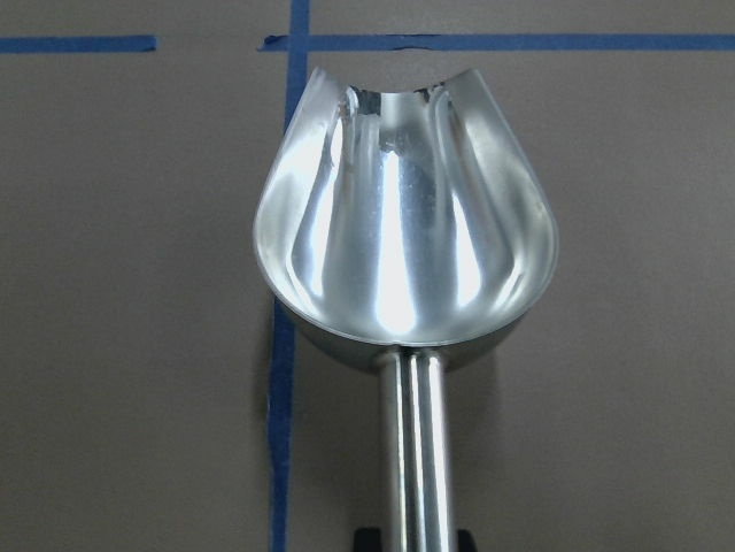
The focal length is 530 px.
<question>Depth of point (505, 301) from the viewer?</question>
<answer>about 0.160m</answer>
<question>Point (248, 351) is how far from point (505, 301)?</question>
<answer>about 0.113m</answer>
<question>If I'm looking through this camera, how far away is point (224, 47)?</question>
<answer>about 0.269m</answer>
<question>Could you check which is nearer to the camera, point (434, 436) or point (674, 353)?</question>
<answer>point (434, 436)</answer>
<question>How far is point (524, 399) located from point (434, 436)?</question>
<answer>about 0.101m</answer>
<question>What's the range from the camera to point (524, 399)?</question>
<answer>about 0.216m</answer>
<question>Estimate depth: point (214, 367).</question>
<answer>about 0.219m</answer>
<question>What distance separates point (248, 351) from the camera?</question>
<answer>about 0.221m</answer>
